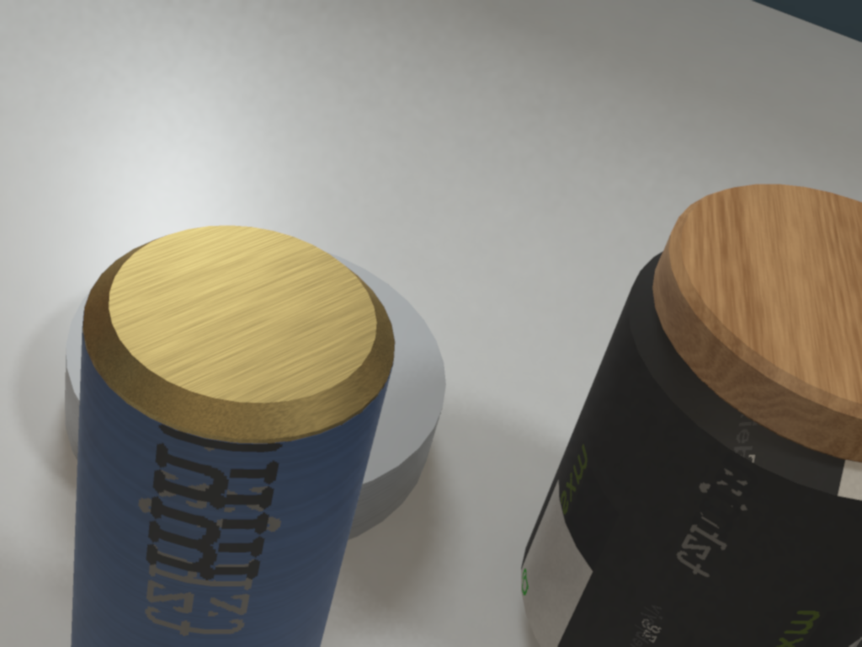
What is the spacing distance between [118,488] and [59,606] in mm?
121

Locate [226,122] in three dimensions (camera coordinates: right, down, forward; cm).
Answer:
(-8.1, -7.9, 49.2)

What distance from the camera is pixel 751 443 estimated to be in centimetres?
25.5

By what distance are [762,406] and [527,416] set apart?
0.156m

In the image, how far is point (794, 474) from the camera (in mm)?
253

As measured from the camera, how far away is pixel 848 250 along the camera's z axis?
0.284 m

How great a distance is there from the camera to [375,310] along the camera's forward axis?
0.218 metres

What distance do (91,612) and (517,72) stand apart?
38.9 cm

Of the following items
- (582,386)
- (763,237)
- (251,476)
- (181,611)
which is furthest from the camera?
(582,386)

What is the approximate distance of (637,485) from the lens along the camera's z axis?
0.917 feet

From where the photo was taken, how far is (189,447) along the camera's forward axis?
196 mm

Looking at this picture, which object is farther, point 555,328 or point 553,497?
point 555,328

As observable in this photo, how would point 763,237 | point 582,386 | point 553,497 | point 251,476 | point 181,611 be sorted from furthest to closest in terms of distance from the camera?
1. point 582,386
2. point 553,497
3. point 763,237
4. point 181,611
5. point 251,476

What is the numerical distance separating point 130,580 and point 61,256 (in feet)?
0.702

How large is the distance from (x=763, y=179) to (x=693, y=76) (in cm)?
8.5

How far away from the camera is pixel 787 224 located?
28.7 cm

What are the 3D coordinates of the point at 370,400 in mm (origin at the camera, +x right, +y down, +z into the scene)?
(-10, 13, 207)

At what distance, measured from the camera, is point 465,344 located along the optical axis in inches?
16.62

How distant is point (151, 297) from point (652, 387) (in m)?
0.114

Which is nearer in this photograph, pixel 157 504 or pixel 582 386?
pixel 157 504

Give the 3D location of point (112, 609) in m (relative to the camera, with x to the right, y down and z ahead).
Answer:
(-0.059, 0.053, 0.231)

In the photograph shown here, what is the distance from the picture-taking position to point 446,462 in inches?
14.94
